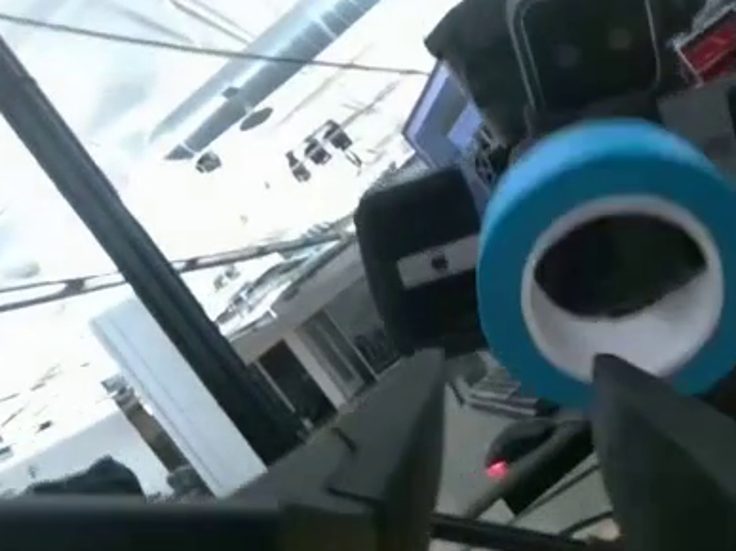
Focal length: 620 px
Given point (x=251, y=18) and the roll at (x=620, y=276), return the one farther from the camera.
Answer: point (x=251, y=18)
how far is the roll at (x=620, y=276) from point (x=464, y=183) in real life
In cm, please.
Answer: 8.2 centimetres
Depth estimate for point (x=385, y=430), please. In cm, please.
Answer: 7.5 centimetres
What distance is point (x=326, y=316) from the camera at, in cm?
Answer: 485.2 centimetres
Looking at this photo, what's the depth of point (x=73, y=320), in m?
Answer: 4.459 metres
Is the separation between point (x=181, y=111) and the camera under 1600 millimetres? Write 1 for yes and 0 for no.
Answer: 0
